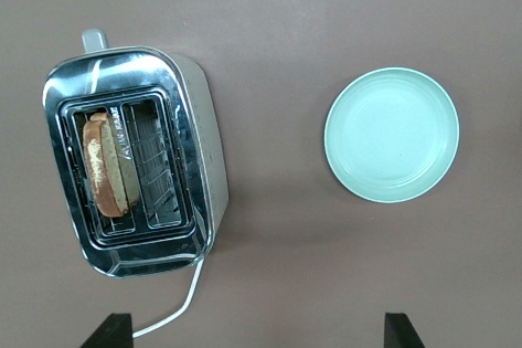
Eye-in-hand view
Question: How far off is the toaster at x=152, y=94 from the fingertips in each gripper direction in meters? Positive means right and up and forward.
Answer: -0.129, 0.106, 0.288

